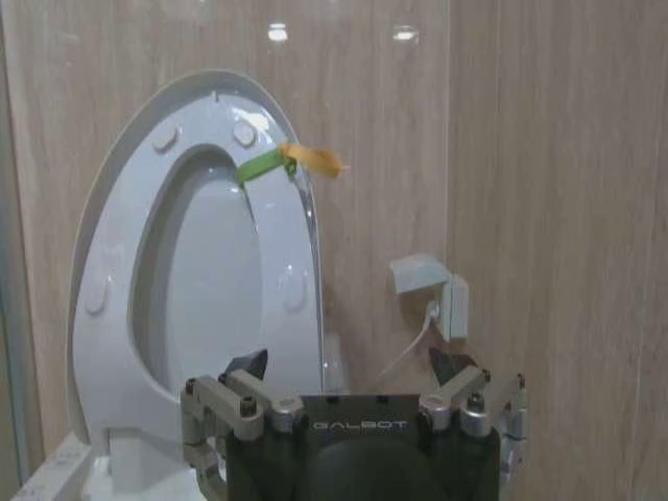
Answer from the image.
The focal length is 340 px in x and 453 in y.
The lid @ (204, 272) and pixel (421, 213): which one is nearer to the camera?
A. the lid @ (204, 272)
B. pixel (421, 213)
A.
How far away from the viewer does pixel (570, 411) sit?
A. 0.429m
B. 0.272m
A.
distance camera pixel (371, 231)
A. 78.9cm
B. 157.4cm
A.
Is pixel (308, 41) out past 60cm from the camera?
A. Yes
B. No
A.
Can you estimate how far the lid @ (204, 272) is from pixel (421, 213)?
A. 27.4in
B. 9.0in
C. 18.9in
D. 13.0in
C.
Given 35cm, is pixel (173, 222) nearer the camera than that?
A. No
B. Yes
A.
